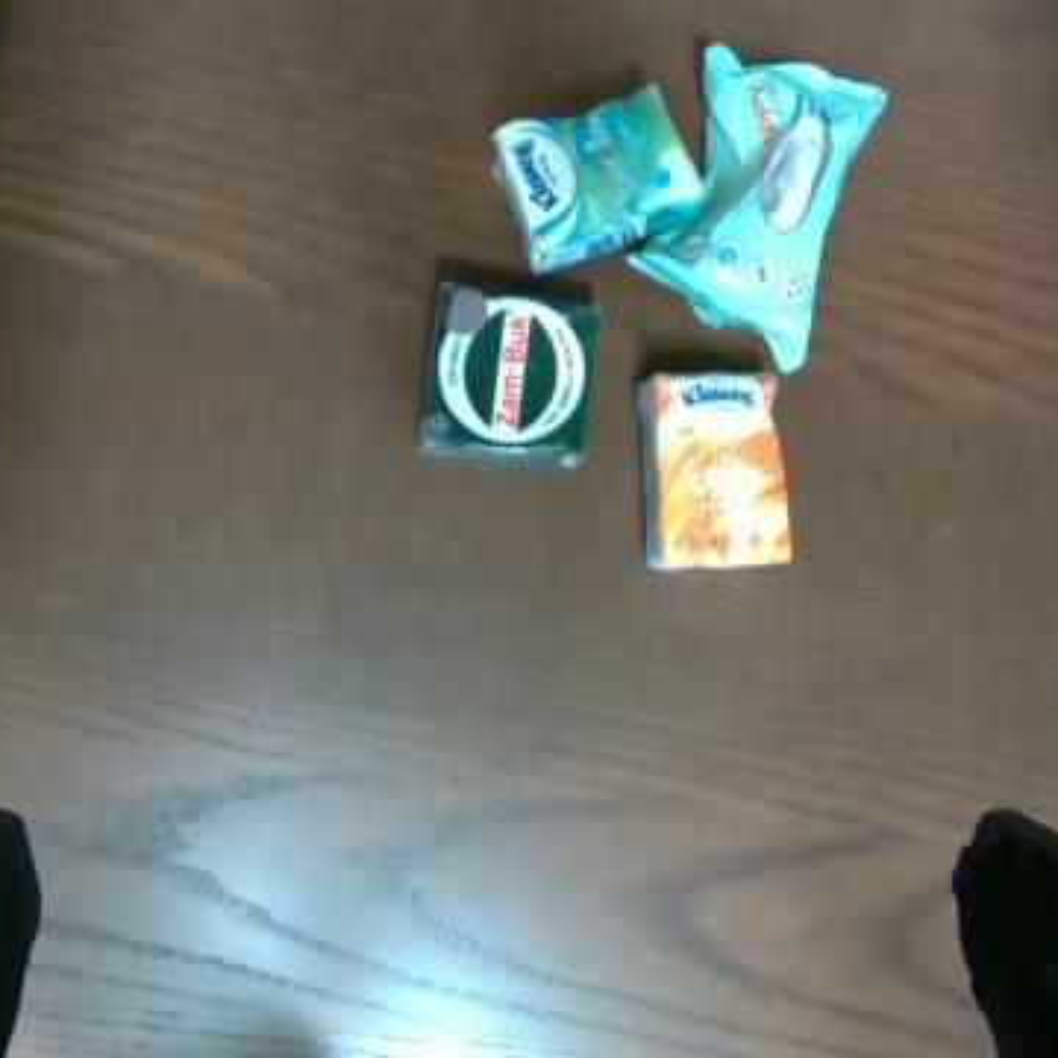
**Question:** If the image centre were the origin and the x-axis pointed right, would the orange pack's x value be positive or negative?
**Answer:** Positive.

**Question:** Hit the orange pack from its left side, as seen in the image: would it move toward the picture's middle?
**Answer:** No.

